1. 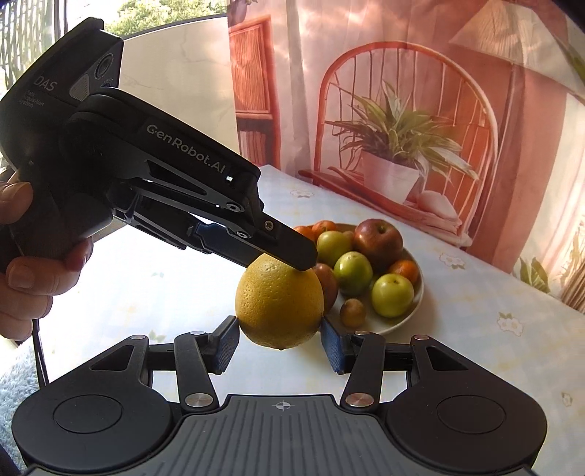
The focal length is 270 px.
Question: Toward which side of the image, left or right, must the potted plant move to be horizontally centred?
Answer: left

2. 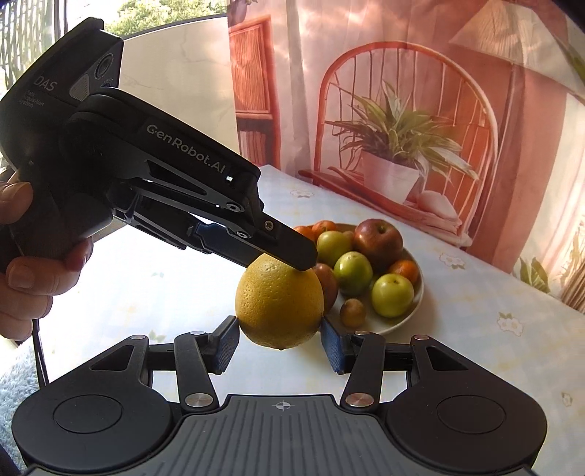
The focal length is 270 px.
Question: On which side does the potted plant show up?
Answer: right

